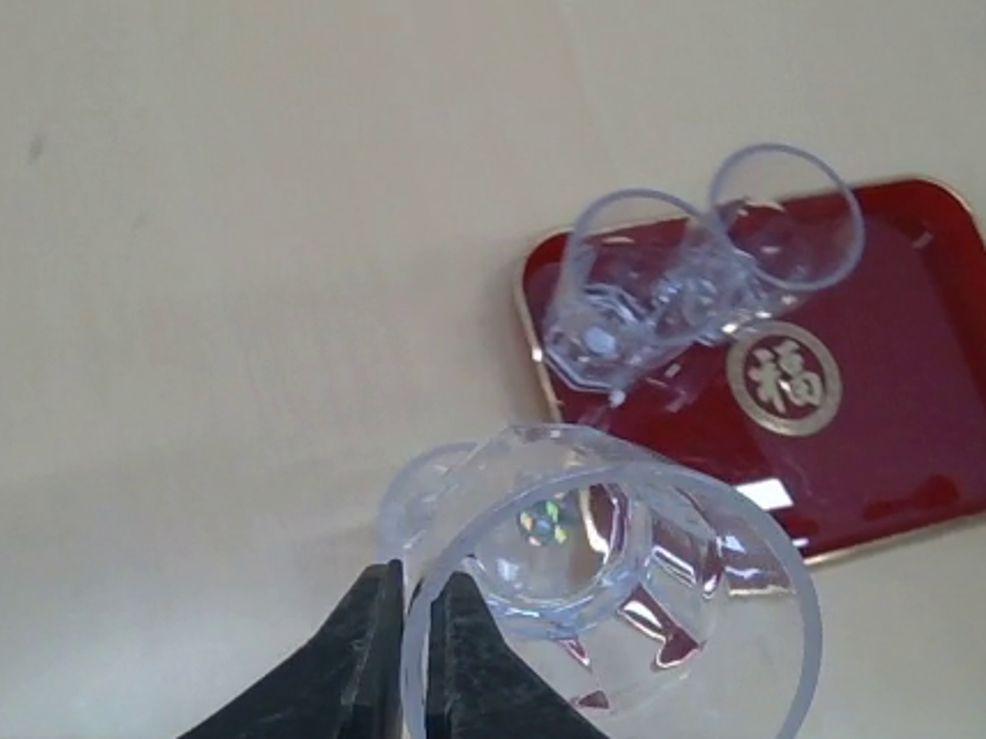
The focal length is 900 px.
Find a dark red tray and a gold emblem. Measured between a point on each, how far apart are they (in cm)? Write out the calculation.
Dark red tray: pixel (934, 429), depth ≈ 41.4 cm
Gold emblem: pixel (784, 376), depth ≈ 40.7 cm
Gap across the image ≈ 7.6 cm
Depth gap = 41.4 − 40.7 = 0.7 cm
Straight-line distance = √(gap across the image² + depth gap²) = √(7.6² + 0.7²) = 7.6 cm
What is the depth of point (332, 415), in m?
0.366
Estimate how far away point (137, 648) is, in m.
0.329
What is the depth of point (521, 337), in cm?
39.0
